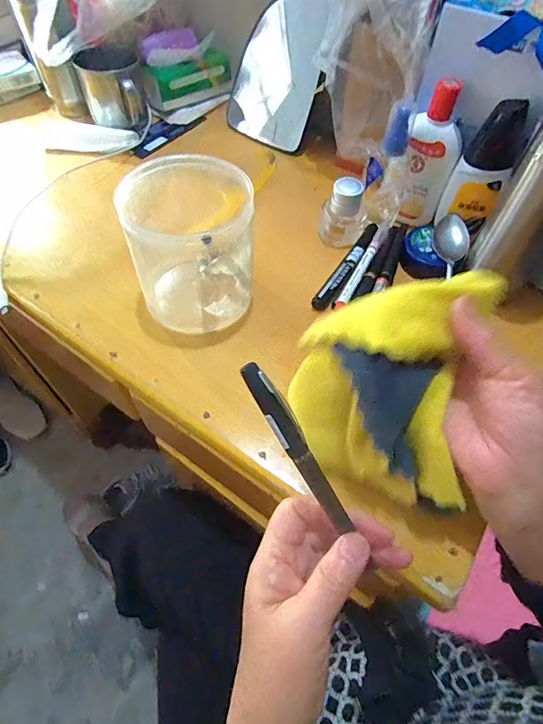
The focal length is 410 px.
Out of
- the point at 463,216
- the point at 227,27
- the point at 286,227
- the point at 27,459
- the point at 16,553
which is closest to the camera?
the point at 463,216

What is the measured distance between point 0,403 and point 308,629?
1.177 meters

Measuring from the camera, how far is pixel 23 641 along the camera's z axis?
89.6 centimetres

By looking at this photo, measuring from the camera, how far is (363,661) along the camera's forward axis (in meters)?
0.366

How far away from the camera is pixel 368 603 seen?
41.0 centimetres

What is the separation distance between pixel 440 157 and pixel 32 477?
114.9 cm

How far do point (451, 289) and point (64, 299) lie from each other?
366 mm

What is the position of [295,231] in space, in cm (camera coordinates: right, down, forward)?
(2.9, -16.1, 50.0)

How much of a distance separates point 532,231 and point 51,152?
1.988 feet

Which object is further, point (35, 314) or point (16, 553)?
point (16, 553)

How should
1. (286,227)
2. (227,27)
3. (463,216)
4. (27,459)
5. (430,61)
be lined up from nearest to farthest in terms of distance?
(430,61) → (463,216) → (286,227) → (227,27) → (27,459)

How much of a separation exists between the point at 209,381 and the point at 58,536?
2.862 ft

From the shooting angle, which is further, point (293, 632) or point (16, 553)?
point (16, 553)

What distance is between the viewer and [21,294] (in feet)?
1.396

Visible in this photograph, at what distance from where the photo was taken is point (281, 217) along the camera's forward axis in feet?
1.685

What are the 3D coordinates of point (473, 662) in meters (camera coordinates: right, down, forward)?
(0.188, 0.279, 0.377)

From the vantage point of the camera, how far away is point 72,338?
398 millimetres

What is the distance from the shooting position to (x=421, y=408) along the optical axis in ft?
0.895

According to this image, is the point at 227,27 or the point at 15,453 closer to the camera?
the point at 227,27

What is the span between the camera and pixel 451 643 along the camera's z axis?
0.383m

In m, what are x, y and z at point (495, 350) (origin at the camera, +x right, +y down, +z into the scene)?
(0.137, -0.007, 0.249)

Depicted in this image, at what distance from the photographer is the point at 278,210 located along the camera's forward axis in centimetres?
51.8

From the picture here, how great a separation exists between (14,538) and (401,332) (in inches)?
44.18
